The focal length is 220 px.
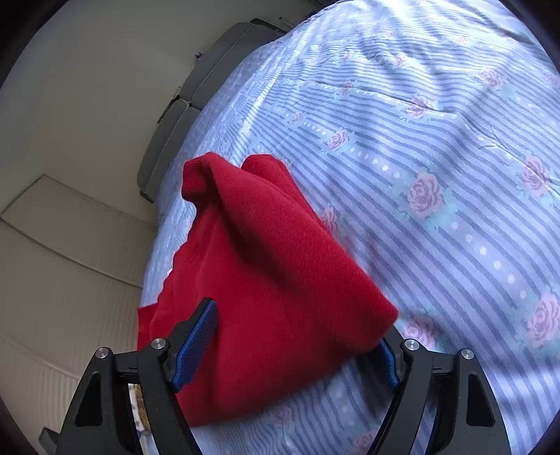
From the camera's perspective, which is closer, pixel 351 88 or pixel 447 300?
pixel 447 300

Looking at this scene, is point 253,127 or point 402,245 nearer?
point 402,245

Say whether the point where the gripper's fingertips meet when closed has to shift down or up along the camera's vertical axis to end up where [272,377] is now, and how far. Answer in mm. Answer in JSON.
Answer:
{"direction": "down", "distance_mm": 27}

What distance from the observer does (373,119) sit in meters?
0.125

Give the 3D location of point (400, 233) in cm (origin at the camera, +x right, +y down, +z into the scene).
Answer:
(5.7, -0.3, 9.3)

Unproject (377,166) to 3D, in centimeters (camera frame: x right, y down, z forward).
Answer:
(5.5, -4.4, 11.3)

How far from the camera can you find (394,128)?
0.358ft

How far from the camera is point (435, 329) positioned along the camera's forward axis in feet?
0.225

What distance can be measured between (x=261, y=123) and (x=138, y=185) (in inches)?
77.93

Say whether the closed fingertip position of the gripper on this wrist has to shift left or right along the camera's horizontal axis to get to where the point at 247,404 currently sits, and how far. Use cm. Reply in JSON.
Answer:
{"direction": "left", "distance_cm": 2.1}

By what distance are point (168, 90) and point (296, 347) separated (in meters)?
2.229

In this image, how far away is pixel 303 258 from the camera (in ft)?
0.288

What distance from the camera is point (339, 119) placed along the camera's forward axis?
153 mm

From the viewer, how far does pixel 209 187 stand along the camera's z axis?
0.177 metres

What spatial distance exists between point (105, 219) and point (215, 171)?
236.9cm

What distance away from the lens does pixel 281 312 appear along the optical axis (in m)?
0.093

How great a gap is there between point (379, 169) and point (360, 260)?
5.4cm

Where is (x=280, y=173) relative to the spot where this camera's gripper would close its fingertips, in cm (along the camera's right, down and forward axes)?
(-0.3, -8.4, 2.1)

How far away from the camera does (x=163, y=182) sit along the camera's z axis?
152.2cm

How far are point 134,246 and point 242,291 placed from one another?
218.0 cm

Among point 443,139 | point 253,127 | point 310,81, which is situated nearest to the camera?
point 443,139

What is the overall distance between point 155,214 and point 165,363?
2.469 m

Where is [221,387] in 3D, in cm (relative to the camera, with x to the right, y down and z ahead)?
(-3.4, 8.2, 9.6)

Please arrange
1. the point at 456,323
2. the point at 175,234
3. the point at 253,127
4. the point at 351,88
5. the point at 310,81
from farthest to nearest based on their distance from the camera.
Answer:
the point at 175,234 > the point at 253,127 > the point at 310,81 > the point at 351,88 > the point at 456,323

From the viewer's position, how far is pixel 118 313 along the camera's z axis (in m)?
1.185

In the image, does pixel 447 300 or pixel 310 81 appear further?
pixel 310 81

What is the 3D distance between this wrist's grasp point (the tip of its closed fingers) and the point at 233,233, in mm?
53
